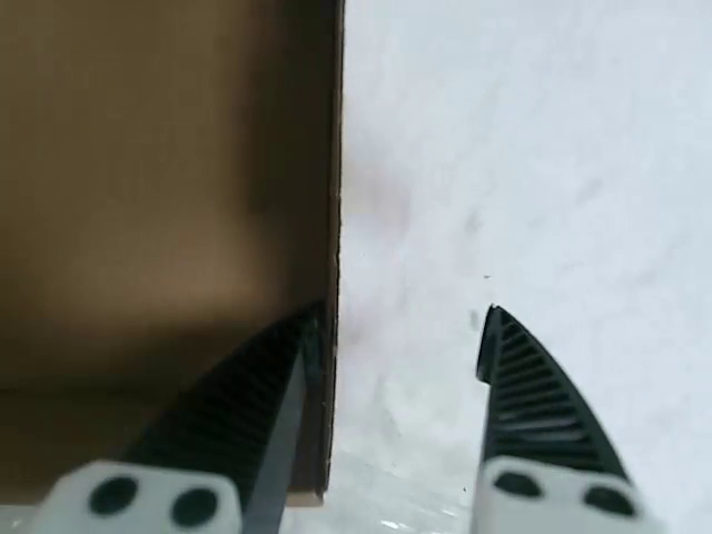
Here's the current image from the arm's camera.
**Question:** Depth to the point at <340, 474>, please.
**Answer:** About 180 mm from the camera.

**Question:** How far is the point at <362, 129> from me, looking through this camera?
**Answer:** I'd estimate 167 mm.

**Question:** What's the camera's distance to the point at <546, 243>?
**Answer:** Its depth is about 172 mm.

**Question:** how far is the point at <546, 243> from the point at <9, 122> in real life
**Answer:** Estimated: 179 mm.

